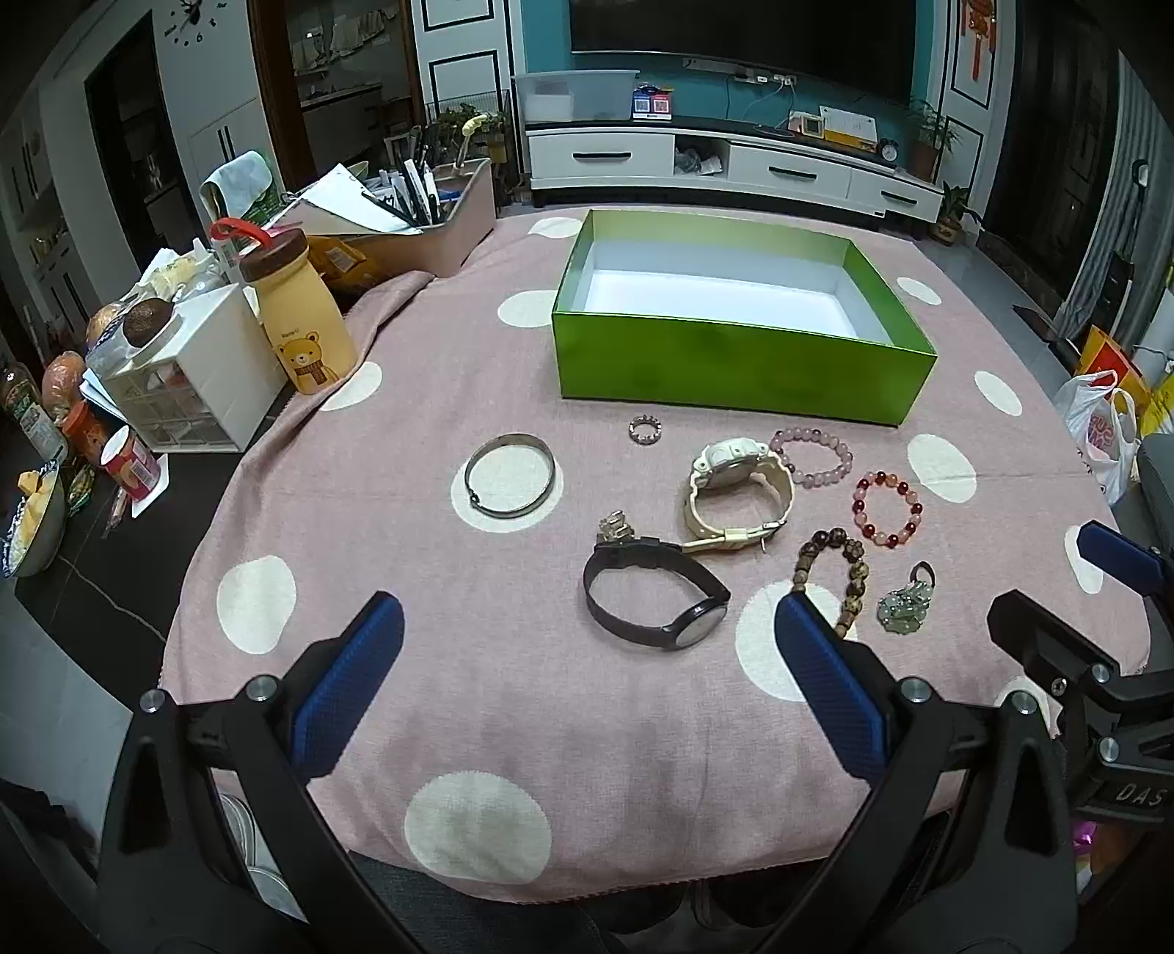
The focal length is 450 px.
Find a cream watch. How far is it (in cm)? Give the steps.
Pixel: (727, 461)
Endpoints: (737, 437), (737, 548)
Span in pixels = 548 - 437 = 111 px
True span ≈ 6.1 cm
Distance from the camera = focal length × true span / span in pixels = 450 × 6.1 / 111 = 24.7 cm
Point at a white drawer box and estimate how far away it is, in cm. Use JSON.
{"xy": [564, 153], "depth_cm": 153.4}
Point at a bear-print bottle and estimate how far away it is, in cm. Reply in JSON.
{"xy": [312, 343], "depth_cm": 32.0}
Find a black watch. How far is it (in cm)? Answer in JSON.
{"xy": [617, 548], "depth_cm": 23.5}
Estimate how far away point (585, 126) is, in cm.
143.7
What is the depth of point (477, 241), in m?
0.517
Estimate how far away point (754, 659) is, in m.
0.206
